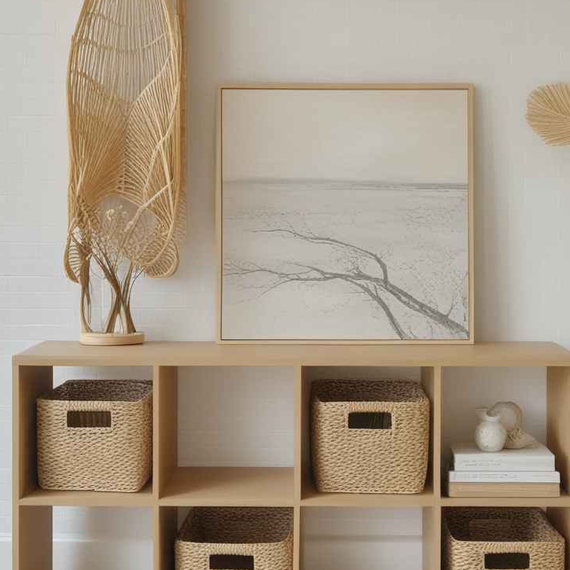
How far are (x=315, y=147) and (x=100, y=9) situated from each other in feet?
2.64

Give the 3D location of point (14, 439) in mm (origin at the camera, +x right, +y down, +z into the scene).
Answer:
(-765, 437, 2192)

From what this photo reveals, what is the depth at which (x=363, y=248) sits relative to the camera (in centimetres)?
245

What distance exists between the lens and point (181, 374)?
2.55 meters

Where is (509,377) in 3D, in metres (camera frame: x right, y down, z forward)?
(0.75, 0.31, 2.47)

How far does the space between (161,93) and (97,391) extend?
38.5 inches

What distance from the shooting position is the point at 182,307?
2.53 meters

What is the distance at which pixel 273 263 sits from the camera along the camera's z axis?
2459 millimetres

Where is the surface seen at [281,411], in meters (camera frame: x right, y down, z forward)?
(-0.01, 0.42, 2.53)

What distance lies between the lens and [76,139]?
7.77 feet

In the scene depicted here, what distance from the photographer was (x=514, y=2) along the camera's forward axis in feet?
7.98

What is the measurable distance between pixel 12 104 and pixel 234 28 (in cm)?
77

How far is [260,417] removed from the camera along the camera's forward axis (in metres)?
2.54

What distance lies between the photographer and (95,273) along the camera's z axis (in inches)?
100.0

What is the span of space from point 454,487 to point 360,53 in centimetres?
140

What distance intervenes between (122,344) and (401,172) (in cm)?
104

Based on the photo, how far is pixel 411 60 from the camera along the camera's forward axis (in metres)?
2.46

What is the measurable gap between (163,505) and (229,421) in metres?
0.43
